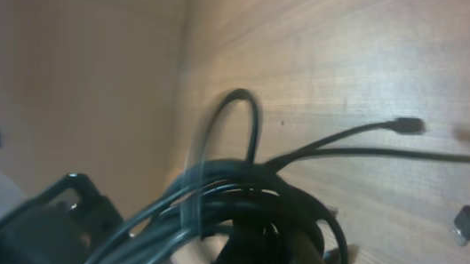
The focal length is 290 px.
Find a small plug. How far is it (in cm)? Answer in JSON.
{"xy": [405, 125], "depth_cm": 24.4}
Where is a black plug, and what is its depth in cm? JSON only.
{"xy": [468, 222], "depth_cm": 19.7}
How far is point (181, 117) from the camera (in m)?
0.814
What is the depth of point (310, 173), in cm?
33.9
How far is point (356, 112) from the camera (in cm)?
29.0
